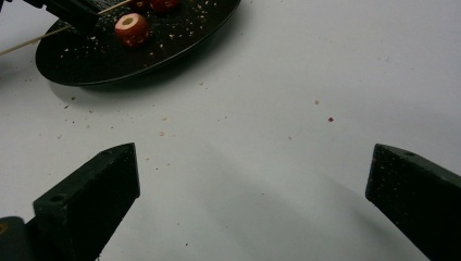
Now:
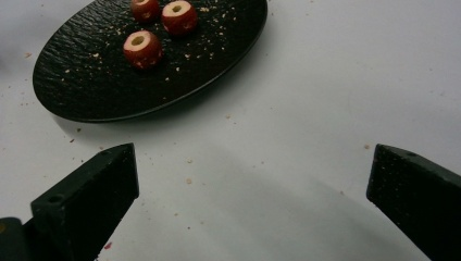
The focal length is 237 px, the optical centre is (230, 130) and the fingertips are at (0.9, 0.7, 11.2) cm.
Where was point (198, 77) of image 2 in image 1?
[177, 49]
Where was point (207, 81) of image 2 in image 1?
[184, 48]
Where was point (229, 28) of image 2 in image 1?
[210, 13]
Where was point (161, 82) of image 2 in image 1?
[146, 56]
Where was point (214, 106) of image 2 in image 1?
[192, 75]
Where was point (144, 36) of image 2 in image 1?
[133, 18]
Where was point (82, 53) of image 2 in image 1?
[80, 36]
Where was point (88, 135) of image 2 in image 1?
[79, 100]
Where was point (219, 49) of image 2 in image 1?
[198, 29]
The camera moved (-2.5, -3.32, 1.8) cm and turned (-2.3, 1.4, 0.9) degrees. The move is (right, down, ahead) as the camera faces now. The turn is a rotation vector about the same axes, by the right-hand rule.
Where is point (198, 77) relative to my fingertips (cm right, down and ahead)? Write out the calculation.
Match in image 1: (177, 49)
Lens distortion: small
Without the rotation = (177, 49) rotated by (2.3, -1.4, -0.9) degrees = (169, 39)
Shift in y = 39 - 77 = -38 px
Pixels from centre = 39 - 130 = -91 px
Depth = (focal length · move down - pixels from centre · move ahead) / shift = (237 · (-3.32) - (-91) · 1.8) / (-38) = (-786.84 - (-163.8)) / (-38) = -623.04 / (-38) = 16.4 cm
Right of the camera = (x - centre x) · depth / focal length = (198 - 230) · 16.4 / 237 = -2.2 cm
Down from the camera = (y - centre y) · depth / focal length = (77 - 130) · 16.4 / 237 = -3.7 cm
Offset = (right, down, depth) - fingertips = (-2.2, -3.7, 16.4) - (0.9, 0.7, 11.2) = (-3.1, -4.4, 5.2) cm
Between the fingers? no
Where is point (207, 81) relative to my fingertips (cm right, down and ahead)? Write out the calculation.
Match in image 1: (184, 48)
Lens distortion: small
Without the rotation = (184, 48) rotated by (2.3, -1.4, -0.9) degrees = (176, 38)
Shift in y = 38 - 81 = -43 px
Pixels from centre = 38 - 130 = -92 px
Depth = (focal length · move down - pixels from centre · move ahead) / shift = (237 · (-3.32) - (-92) · 1.8) / (-43) = (-786.84 - (-165.6)) / (-43) = -621.24 / (-43) = 14.4 cm
Right of the camera = (x - centre x) · depth / focal length = (207 - 230) · 14.4 / 237 = -1.4 cm
Down from the camera = (y - centre y) · depth / focal length = (81 - 130) · 14.4 / 237 = -3.0 cm
Offset = (right, down, depth) - fingertips = (-1.4, -3.0, 14.4) - (0.9, 0.7, 11.2) = (-2.3, -3.7, 3.2) cm
Between the fingers? no
